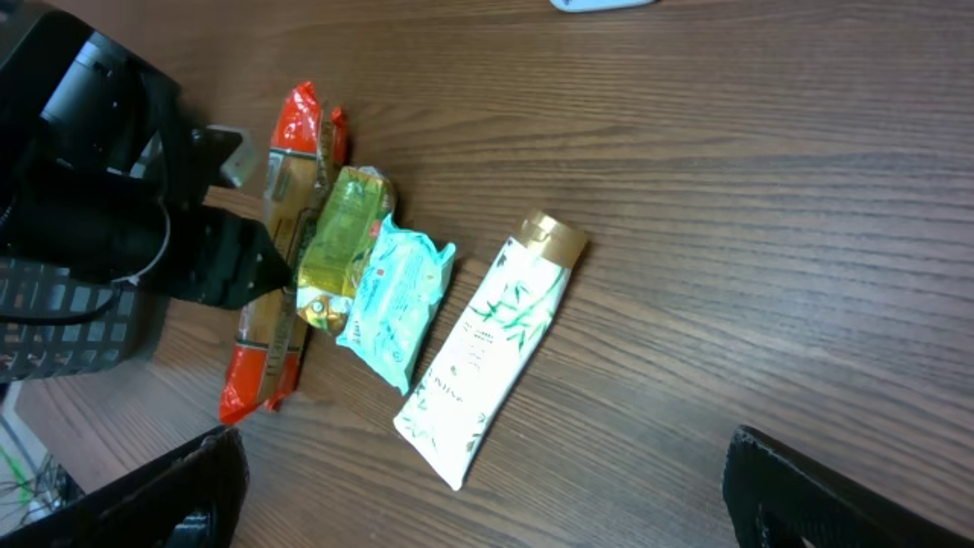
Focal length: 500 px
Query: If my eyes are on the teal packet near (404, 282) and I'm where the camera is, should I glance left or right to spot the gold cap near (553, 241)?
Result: Right.
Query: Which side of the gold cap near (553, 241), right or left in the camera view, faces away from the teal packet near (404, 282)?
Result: Right.
